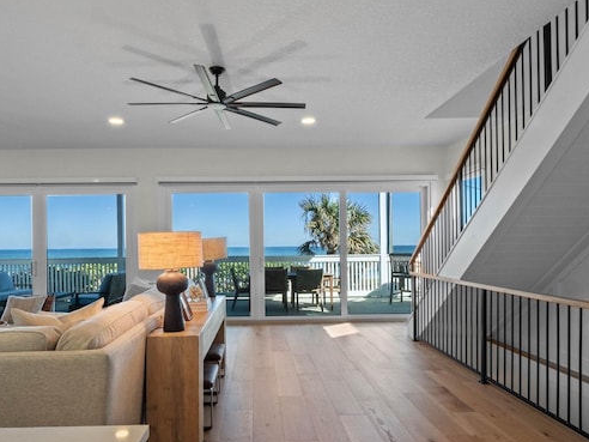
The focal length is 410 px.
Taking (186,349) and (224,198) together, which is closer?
(186,349)

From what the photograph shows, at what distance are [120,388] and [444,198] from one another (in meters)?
3.57

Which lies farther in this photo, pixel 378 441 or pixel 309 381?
pixel 309 381

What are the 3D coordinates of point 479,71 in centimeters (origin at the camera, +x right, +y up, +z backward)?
(158, 128, -371)

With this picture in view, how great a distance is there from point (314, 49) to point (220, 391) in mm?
2841

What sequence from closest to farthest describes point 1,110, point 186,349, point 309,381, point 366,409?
point 186,349 < point 366,409 < point 309,381 < point 1,110

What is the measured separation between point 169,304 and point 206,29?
1874mm

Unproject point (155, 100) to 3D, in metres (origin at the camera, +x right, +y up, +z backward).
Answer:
(-1.43, 1.23, -4.13)

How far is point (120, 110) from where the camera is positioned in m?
4.41

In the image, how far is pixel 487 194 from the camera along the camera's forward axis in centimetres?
354

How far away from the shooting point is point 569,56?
264 cm

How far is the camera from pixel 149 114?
453 centimetres

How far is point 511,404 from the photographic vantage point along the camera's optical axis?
3123mm

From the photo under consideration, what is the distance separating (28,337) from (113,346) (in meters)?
0.42

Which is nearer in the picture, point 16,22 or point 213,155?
point 16,22

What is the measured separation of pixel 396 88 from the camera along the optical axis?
405 cm

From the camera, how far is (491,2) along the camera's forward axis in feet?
8.85

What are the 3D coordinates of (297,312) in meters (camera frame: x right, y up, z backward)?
(0.04, -1.43, -6.30)

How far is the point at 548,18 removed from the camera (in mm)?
2894

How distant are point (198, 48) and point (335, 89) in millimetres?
1451

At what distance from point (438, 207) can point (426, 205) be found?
2.17 meters

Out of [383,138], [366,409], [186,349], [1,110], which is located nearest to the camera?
[186,349]

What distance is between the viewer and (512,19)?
290 cm
